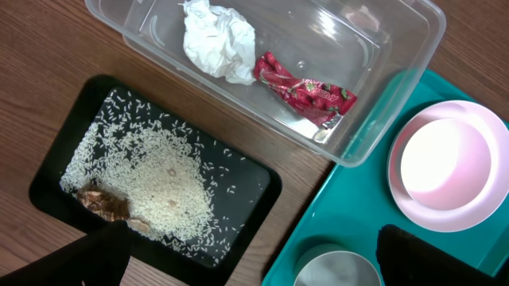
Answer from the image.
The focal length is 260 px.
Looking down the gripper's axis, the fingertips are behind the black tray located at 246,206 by 22 cm.
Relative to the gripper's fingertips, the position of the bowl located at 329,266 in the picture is lower.
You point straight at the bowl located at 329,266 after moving 11 cm to the right and 25 cm down.
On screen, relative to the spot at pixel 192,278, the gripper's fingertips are higher.
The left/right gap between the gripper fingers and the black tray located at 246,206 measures 1 cm to the left.
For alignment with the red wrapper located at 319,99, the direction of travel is right.
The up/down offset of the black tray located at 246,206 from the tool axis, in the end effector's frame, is 17 cm down.
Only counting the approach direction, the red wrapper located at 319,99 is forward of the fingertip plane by 23 cm.
